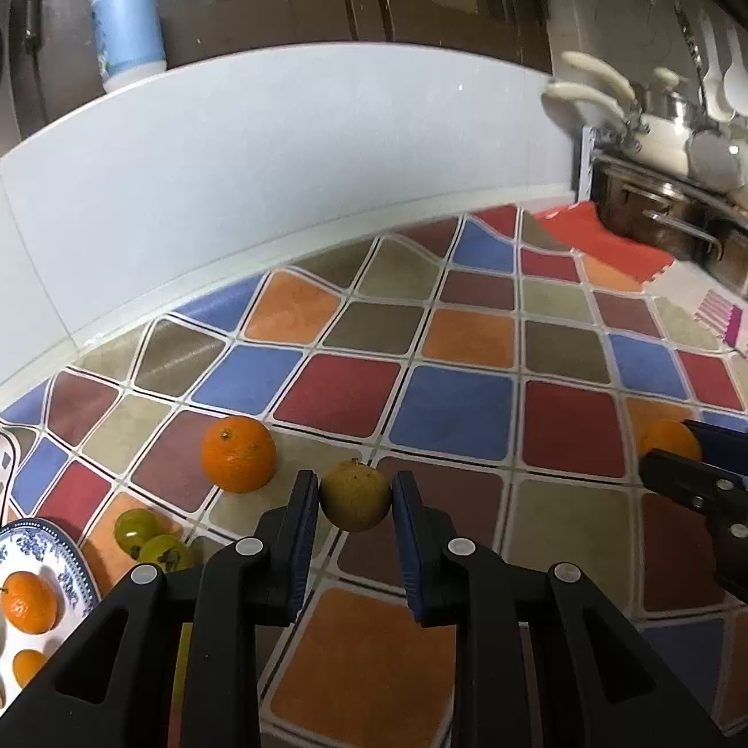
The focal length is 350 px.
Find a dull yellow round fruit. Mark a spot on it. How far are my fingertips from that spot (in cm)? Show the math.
Where the fingertips would meet: at (353, 483), depth ≈ 13.1 cm
Dull yellow round fruit: at (353, 489), depth ≈ 11.5 cm
Forward = object depth − fingertip depth = 11.5 − 13.1 = -1.6 cm
Right of the fingertips ≈ 0.0 cm
Down from the fingertips ≈ -0.2 cm
Total distance = √(forward² + right² + down²) = √((-1.6)² + 0.0² + (-0.2)²) = 1.6 cm
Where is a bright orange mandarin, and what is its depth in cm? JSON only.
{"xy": [238, 447], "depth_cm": 16.9}
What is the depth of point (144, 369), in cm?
27.0
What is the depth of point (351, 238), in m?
0.321
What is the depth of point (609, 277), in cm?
30.1
